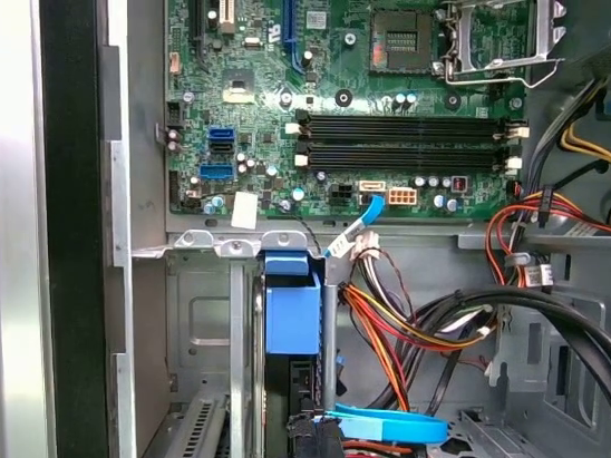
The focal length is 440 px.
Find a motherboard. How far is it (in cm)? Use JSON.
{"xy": [314, 106], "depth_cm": 30.3}
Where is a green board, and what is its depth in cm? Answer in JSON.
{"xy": [339, 66], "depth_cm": 30.1}
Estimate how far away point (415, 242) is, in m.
0.322
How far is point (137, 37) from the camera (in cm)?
25.1
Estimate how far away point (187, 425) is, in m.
0.280
